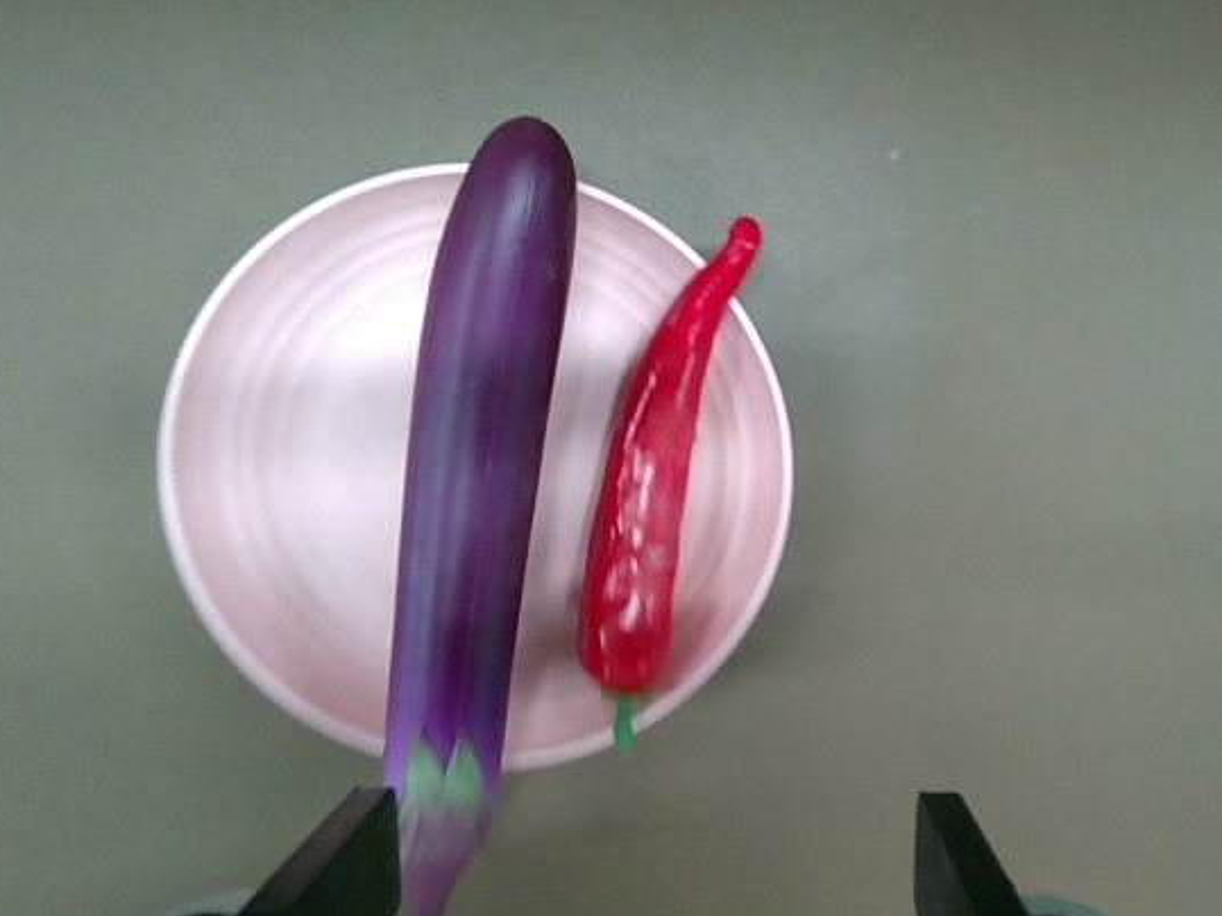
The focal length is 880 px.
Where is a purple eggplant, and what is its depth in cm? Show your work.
Pixel: (472, 513)
Endpoints: (410, 908), (522, 118)
Apparent size = √((522 - 410)² + (908 - 118)²) = 798 px
Real size ≈ 24.5 cm
Distance = focal length × real size / apparent size = 880 × 24.5 / 798 = 27.0 cm
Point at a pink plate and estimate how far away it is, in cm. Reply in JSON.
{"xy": [279, 488], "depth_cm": 28.6}
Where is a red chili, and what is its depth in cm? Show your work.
Pixel: (651, 513)
Endpoints: (607, 692), (702, 265)
Apparent size = √((702 - 607)² + (692 - 265)²) = 437 px
Real size ≈ 14.2 cm
Distance = focal length × real size / apparent size = 880 × 14.2 / 437 = 28.6 cm
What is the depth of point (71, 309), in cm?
27.2
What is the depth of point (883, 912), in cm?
35.8
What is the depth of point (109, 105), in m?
0.266
